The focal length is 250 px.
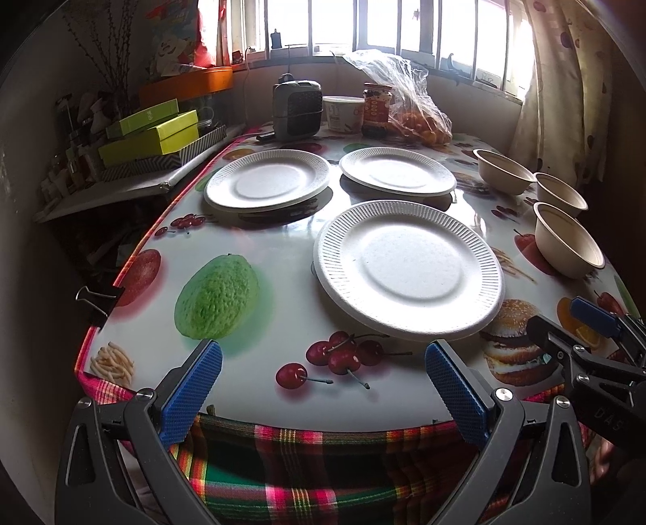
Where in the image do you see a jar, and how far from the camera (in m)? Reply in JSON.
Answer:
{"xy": [378, 109], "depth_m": 0.459}

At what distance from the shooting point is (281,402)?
134mm

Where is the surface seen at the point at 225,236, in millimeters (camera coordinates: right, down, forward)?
(-101, -37, 247)

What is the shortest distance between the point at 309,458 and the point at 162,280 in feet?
0.647

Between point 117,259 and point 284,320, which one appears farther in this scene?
point 117,259

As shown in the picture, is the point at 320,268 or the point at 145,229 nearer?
the point at 320,268

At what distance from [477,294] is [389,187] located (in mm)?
169

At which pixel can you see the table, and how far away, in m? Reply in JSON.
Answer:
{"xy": [250, 259], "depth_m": 0.223}

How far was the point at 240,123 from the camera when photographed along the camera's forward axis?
0.707 meters

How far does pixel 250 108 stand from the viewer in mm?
677

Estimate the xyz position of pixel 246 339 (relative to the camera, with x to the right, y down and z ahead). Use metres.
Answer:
(-0.052, 0.047, 0.164)

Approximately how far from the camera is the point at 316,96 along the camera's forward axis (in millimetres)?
429

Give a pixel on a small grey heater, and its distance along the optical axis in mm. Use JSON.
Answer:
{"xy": [297, 105], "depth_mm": 416}

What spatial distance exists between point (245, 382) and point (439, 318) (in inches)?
5.55

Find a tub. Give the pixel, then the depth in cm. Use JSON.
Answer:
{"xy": [343, 113], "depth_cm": 50.3}

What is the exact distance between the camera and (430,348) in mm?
104

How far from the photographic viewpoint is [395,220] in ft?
0.839

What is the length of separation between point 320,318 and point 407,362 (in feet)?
0.224

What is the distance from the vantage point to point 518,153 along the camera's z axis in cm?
62.4

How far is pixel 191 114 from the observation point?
45.4cm

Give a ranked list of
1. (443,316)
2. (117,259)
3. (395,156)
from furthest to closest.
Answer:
(117,259)
(395,156)
(443,316)
